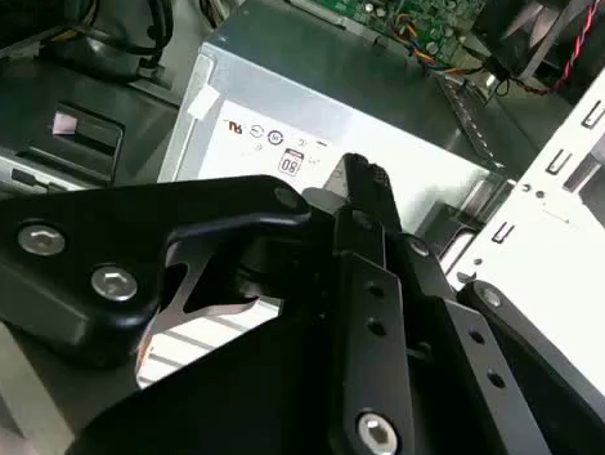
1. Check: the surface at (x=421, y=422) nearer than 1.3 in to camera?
no
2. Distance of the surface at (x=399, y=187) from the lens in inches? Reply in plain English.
It's about 8.8 in away.
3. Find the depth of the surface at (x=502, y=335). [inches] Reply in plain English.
Looks like 4.1 in.
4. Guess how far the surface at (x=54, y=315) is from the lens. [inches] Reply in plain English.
It's 2.7 in away.
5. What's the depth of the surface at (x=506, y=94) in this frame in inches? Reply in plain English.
That's 10.8 in.
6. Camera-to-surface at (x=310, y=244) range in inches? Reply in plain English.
It's roughly 4.5 in from the lens.
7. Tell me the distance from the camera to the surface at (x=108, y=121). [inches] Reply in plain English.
The surface at (x=108, y=121) sits about 8.7 in away.
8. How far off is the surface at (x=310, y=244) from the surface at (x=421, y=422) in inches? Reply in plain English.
About 1.8 in.
